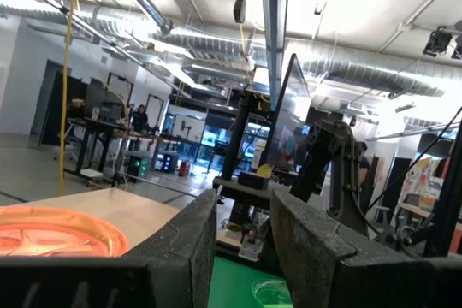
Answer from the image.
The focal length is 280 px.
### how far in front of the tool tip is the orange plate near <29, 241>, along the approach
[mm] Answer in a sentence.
In the pointing direction, the distance still to close between the jaws and the orange plate near <29, 241> is 117 mm.

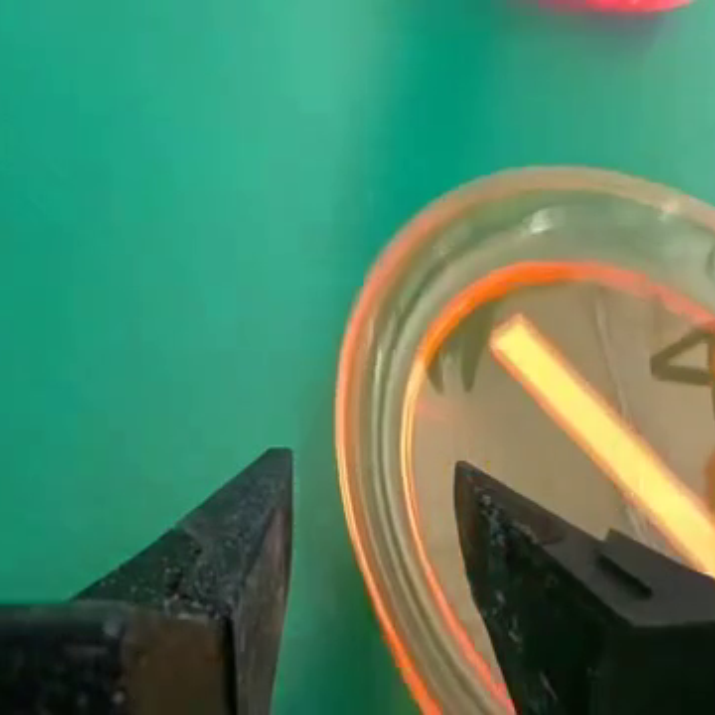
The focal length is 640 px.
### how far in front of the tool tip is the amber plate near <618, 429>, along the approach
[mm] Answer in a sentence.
In the pointing direction, the distance still to close between the jaws and the amber plate is 41 mm.

